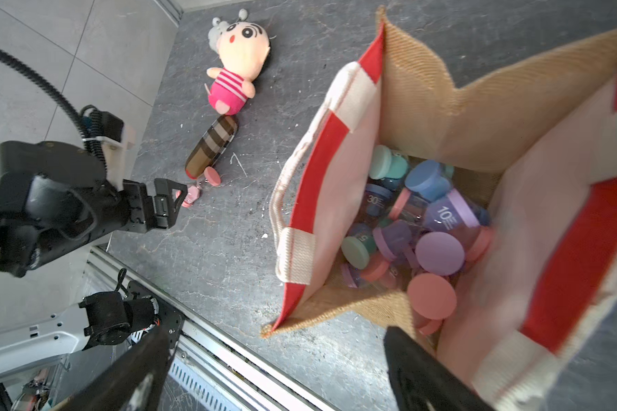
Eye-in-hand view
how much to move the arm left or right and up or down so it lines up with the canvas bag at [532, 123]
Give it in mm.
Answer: Right 192 mm; up 60 mm
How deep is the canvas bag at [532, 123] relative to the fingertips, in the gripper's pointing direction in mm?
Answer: About 124 mm
